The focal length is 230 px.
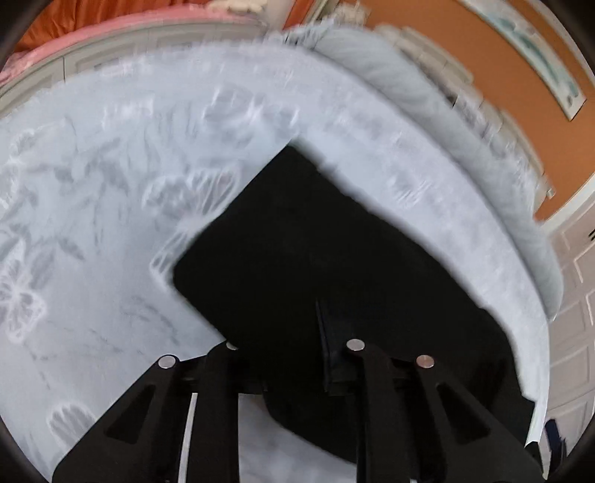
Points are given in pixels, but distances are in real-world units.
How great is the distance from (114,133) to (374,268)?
281mm

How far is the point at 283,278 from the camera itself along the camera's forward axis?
0.152 meters

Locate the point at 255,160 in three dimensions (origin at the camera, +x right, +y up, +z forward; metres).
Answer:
(-0.038, 0.076, 0.204)

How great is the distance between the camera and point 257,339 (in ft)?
0.409

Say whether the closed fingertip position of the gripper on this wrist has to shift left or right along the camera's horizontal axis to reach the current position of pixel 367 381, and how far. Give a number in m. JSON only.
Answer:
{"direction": "right", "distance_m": 0.023}

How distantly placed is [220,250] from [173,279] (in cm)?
3.7

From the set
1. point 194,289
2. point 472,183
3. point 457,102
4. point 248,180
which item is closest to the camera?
point 194,289

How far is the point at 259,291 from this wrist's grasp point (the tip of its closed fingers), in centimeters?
2.5

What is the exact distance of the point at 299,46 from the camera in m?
0.651

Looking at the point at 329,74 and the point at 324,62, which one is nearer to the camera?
the point at 329,74

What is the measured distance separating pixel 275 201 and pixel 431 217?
0.801ft

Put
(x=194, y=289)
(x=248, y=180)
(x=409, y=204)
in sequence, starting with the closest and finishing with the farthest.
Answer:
(x=194, y=289), (x=248, y=180), (x=409, y=204)

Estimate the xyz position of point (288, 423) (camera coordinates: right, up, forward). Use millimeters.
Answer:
(-4, -108, 103)

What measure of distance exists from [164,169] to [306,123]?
7.93 inches

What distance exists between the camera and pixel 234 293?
5.29 inches

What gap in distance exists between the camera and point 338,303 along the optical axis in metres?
0.159

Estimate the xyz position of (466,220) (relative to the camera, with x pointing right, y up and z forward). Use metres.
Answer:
(0.349, 0.044, 0.371)

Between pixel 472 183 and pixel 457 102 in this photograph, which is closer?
pixel 472 183

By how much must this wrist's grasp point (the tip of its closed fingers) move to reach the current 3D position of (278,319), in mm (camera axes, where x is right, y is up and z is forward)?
(-11, -14, 5)

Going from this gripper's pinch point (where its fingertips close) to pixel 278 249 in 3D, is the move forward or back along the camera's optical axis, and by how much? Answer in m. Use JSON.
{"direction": "forward", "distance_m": 0.032}

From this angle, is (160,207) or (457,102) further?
(457,102)

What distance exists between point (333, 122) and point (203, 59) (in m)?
0.287

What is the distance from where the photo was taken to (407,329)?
0.171 meters

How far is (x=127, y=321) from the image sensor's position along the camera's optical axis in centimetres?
9.9

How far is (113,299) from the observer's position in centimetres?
10.1

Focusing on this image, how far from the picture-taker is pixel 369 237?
0.207 m

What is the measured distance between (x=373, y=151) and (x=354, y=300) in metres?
0.254
